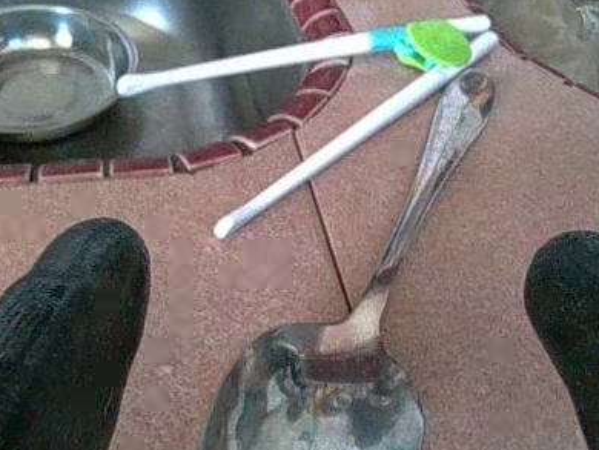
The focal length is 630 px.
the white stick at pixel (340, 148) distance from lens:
19.0 cm
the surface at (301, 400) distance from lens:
12.9 cm
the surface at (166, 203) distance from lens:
17.0 cm
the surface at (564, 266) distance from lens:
9.3 cm
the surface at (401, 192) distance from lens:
18.4 cm
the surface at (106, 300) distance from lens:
8.4 cm
